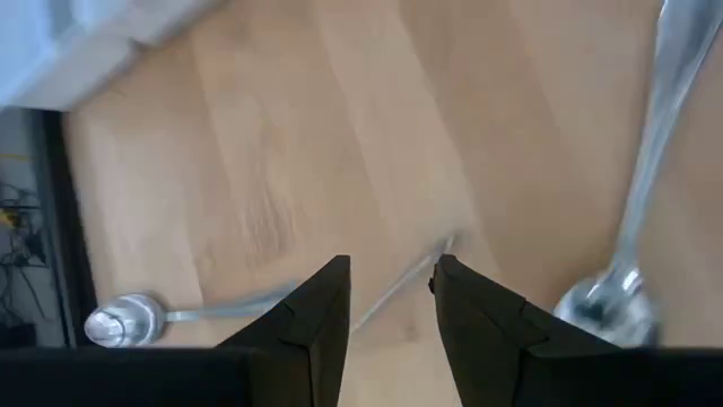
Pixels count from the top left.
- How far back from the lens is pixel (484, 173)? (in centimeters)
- about 17.7cm
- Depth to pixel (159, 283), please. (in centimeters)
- about 26.2cm
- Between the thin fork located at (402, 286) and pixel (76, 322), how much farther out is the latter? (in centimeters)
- about 8.7cm
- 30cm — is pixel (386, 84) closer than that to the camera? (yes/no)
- yes
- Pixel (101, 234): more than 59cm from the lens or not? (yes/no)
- no
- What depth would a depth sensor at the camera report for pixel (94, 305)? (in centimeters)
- about 28.9cm
